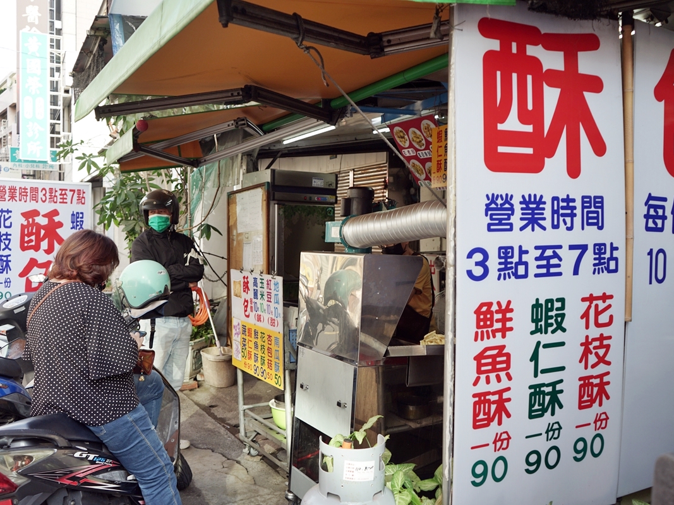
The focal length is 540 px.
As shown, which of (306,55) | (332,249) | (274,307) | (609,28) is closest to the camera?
(609,28)

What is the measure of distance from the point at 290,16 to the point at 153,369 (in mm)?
2295

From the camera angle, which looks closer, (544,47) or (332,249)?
(544,47)

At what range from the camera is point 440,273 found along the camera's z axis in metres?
5.42

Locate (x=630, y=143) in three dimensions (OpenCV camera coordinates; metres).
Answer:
(1.58, -0.59, 2.92)

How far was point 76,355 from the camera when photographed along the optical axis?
8.33ft

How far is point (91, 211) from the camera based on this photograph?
7070mm

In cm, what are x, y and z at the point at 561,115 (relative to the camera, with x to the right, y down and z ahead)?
(112, -69, 272)

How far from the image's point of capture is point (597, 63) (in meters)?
2.83

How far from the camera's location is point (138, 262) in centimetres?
336

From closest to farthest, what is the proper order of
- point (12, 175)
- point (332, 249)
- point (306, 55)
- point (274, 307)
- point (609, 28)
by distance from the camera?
point (609, 28)
point (306, 55)
point (274, 307)
point (332, 249)
point (12, 175)

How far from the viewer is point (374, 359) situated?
125 inches

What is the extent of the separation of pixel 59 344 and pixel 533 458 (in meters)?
2.39

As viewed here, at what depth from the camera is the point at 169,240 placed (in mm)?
5071

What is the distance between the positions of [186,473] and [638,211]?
3659mm

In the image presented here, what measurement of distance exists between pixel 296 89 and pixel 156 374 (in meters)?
2.35

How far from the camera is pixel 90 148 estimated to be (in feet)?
56.2

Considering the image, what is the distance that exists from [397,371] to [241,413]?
7.53 ft

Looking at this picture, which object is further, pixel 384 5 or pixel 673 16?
pixel 673 16

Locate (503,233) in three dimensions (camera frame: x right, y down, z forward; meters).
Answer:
(0.78, -0.09, 2.55)

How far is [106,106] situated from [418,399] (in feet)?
10.5

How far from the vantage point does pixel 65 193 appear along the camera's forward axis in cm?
652
